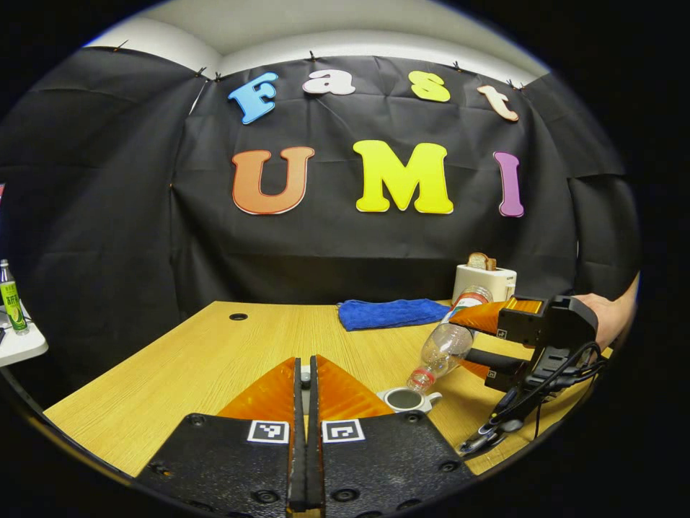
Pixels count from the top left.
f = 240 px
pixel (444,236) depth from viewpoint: 749 mm
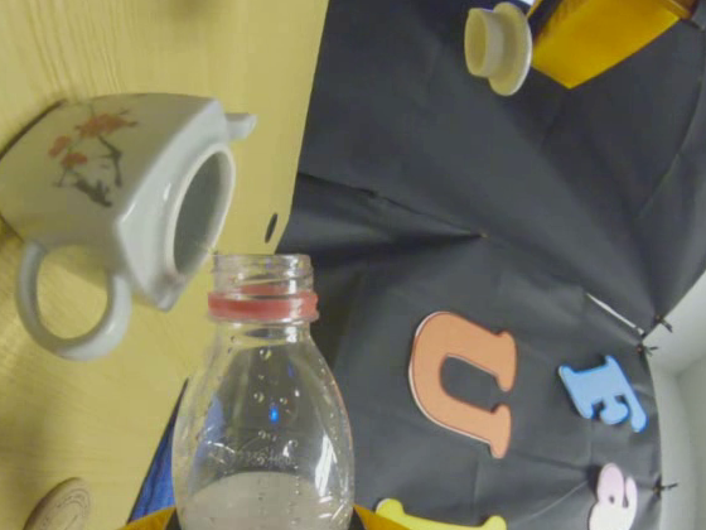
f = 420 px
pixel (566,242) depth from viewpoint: 996 mm
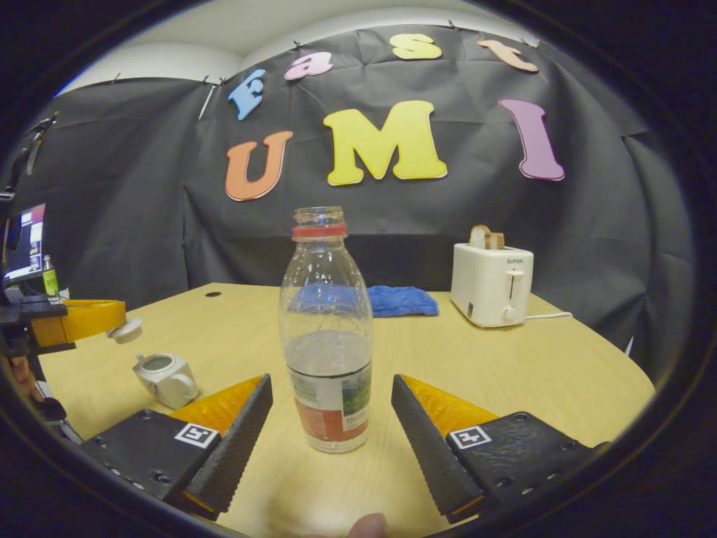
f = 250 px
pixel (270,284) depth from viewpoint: 867 mm
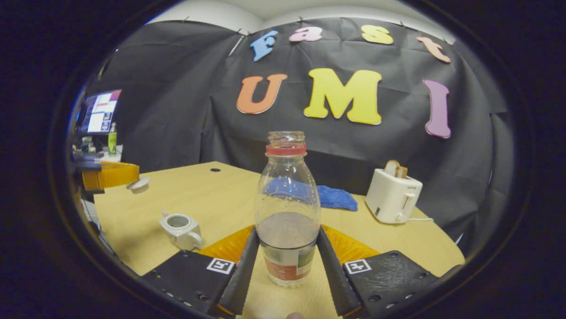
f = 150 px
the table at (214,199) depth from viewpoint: 439 mm
